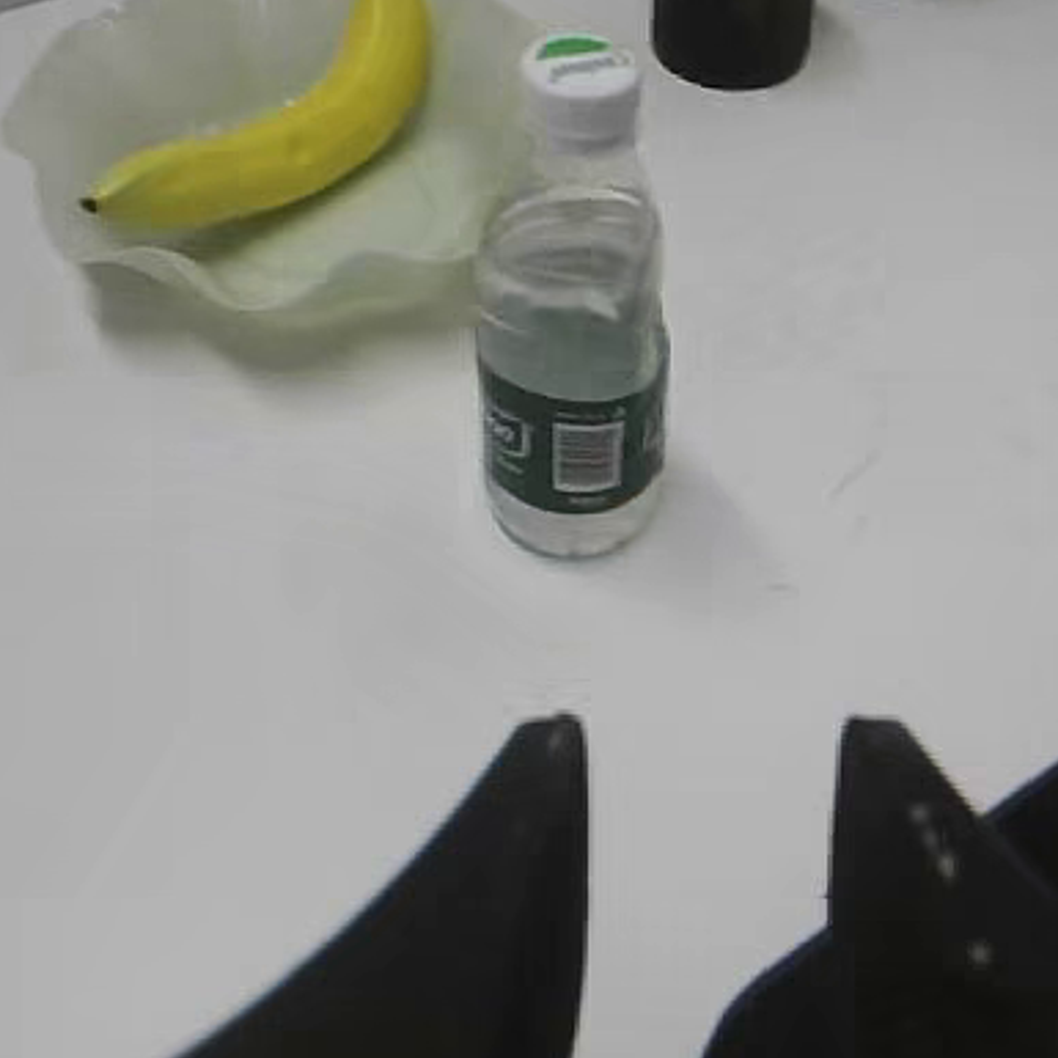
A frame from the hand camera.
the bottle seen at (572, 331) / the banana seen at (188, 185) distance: 213 millimetres
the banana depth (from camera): 507 millimetres
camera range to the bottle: 374 millimetres
